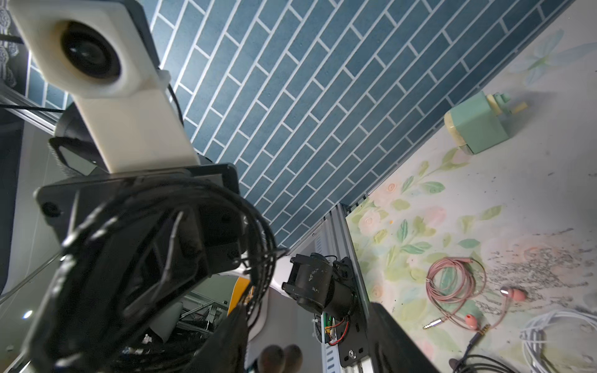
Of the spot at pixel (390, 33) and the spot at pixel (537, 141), the spot at pixel (390, 33) is higher.
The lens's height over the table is 0.344m.
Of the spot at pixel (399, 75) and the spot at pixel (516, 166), the spot at pixel (516, 166) is lower.
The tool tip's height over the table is 0.283m.
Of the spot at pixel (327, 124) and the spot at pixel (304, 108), the spot at pixel (327, 124) is lower.
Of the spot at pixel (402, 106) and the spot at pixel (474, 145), the spot at pixel (402, 106) is higher.
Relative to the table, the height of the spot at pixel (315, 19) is 0.350m.
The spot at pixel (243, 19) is 0.467m above the table.
